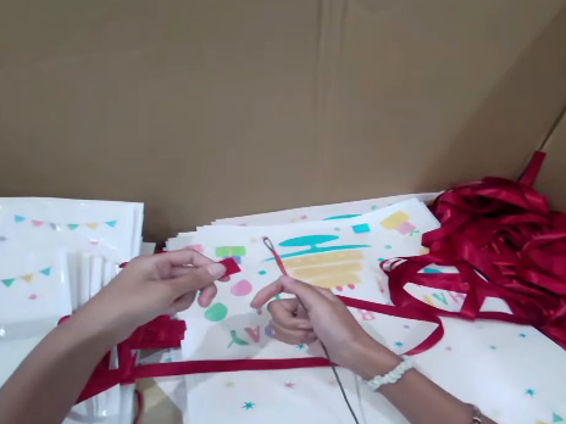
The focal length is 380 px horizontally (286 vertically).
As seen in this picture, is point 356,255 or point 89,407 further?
point 356,255

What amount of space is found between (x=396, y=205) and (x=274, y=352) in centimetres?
38.7

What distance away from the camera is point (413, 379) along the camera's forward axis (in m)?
0.274

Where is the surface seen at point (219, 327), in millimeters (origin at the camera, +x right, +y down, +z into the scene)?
(-77, 180, 441)

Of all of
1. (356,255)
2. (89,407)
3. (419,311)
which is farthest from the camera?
(356,255)

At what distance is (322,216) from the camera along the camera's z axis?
2.098 ft

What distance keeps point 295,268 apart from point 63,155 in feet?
1.135

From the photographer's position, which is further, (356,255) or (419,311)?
(356,255)

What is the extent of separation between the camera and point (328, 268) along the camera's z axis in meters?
0.537

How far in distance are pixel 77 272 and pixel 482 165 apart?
1.988 feet

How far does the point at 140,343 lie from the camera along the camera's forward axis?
0.403m

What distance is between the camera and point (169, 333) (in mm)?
425

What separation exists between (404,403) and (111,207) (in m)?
0.437

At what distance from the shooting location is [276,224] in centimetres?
62.6

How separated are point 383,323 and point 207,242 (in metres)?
0.307

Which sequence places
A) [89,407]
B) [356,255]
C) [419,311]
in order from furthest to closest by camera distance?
[356,255]
[419,311]
[89,407]

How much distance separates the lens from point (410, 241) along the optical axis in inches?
22.63

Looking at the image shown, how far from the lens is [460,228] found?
1.787ft

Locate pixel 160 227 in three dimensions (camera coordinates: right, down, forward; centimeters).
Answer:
(-18.0, 3.4, 61.4)

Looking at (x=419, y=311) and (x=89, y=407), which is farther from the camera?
(x=419, y=311)

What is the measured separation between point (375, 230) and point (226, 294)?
274 mm

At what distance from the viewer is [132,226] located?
19.47 inches

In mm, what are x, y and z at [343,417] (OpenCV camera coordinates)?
(51, 243, 295)
